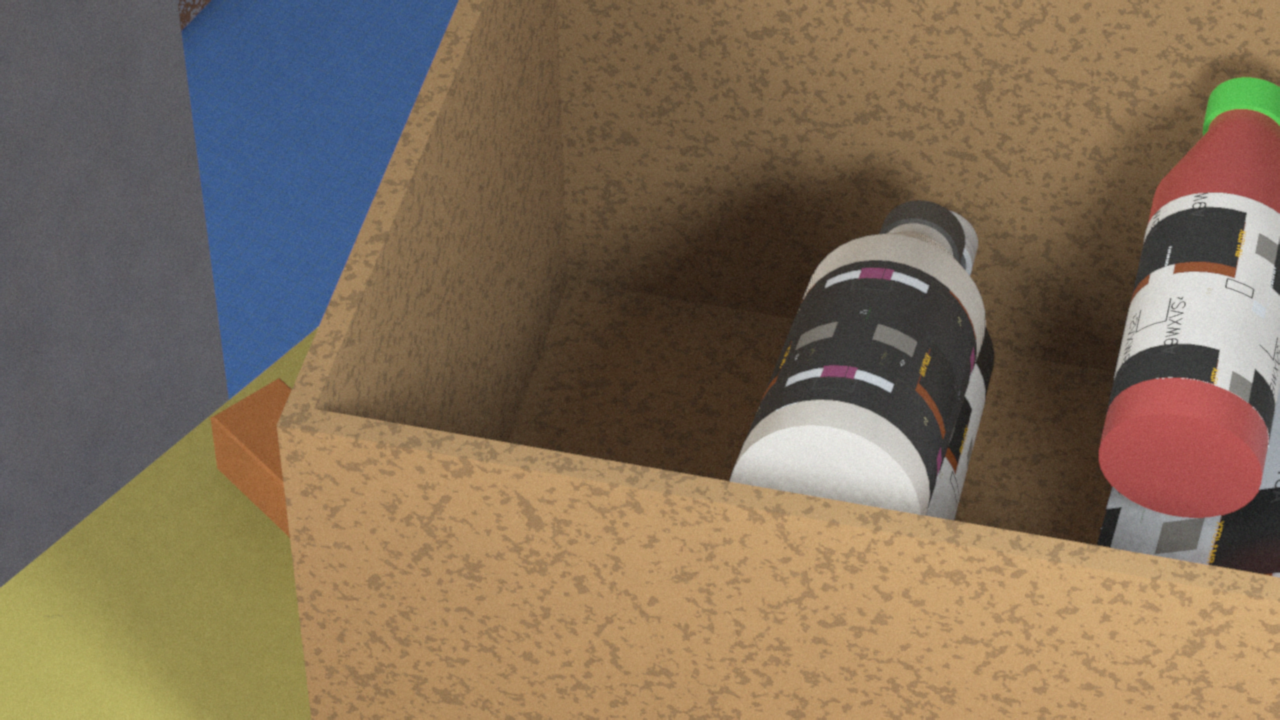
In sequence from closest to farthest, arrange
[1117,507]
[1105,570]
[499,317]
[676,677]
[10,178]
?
1. [1105,570]
2. [676,677]
3. [1117,507]
4. [499,317]
5. [10,178]

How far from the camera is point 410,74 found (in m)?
3.043

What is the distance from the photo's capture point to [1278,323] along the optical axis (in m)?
1.287

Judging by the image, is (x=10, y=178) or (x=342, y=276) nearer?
(x=342, y=276)

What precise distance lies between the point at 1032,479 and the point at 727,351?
132 millimetres

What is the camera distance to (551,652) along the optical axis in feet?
4.107

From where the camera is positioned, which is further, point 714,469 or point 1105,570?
point 714,469

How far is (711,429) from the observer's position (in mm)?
1499

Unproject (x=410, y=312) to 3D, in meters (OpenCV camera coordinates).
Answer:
(-0.076, -0.016, 1.311)

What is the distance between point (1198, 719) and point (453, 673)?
0.791 feet

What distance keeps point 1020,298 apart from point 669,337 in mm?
138

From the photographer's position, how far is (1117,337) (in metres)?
1.504

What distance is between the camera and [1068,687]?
1.202 meters

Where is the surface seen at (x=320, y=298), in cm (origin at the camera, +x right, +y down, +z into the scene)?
(-23.2, -4.5, 287.5)

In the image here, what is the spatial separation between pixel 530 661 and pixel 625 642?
0.036 m

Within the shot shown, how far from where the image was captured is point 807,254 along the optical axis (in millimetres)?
1513

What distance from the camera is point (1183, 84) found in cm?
140.6
